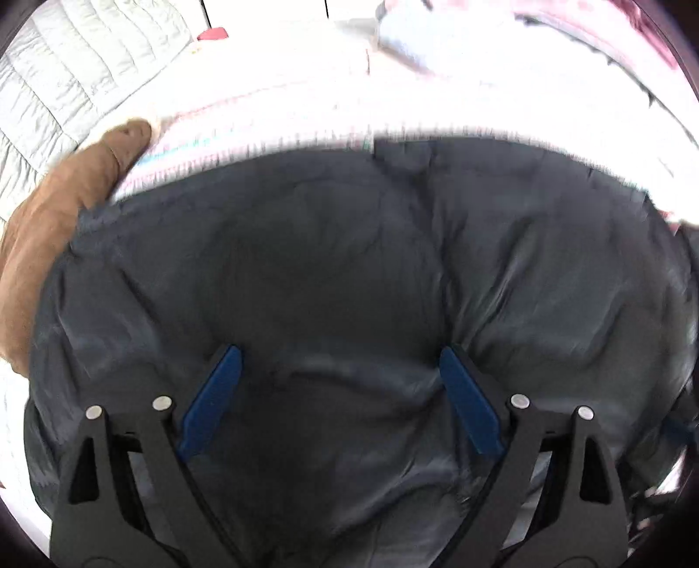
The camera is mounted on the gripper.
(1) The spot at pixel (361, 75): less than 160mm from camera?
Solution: No.
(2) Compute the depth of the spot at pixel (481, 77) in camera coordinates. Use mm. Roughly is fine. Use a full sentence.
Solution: Along the camera's viewing axis, the spot at pixel (481, 77) is 231mm out.
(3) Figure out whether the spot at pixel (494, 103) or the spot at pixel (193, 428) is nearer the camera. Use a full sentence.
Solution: Of the spot at pixel (193, 428) and the spot at pixel (494, 103), the lower depth value goes to the spot at pixel (193, 428).
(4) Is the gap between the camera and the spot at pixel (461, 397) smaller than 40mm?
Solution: No.
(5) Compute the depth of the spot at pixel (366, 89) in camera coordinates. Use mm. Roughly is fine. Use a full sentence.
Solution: The spot at pixel (366, 89) lies at roughly 333mm from the camera.
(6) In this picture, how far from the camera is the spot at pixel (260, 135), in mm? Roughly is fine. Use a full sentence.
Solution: The spot at pixel (260, 135) lies at roughly 299mm from the camera.
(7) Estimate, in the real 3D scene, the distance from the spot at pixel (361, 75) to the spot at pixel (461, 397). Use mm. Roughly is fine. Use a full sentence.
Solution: In the real scene, the spot at pixel (361, 75) and the spot at pixel (461, 397) are separated by 445mm, point to point.
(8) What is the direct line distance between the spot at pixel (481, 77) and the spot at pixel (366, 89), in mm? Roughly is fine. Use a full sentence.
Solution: The spot at pixel (366, 89) lies at a distance from the spot at pixel (481, 77) of about 173mm.
